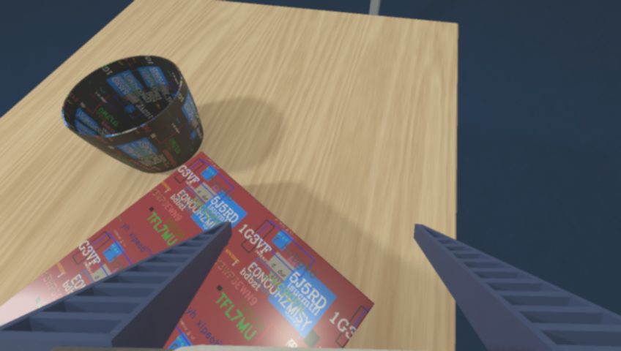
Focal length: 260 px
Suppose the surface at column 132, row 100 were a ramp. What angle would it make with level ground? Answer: 81°.
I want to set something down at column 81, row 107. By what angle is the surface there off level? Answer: 86°.
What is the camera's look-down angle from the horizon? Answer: 59°.
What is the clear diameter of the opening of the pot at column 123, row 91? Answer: 9.9 cm.
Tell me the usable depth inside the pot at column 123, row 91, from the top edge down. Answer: 6.8 cm.
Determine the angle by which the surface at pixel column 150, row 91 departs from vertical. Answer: 8°.
